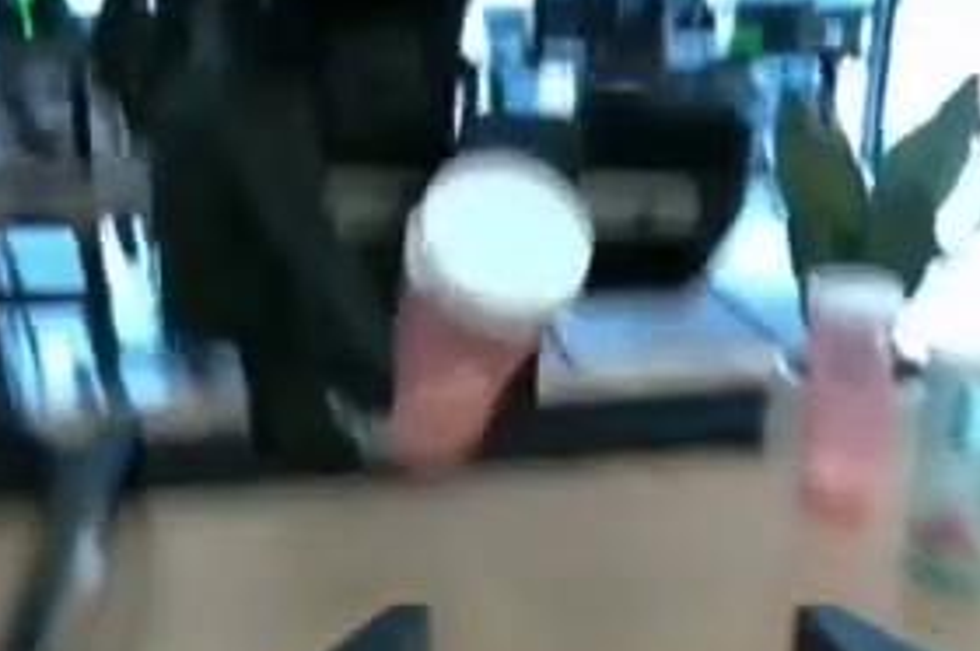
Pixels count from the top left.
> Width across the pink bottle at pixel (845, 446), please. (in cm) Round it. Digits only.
2
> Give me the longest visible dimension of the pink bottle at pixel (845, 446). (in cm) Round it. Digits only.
7
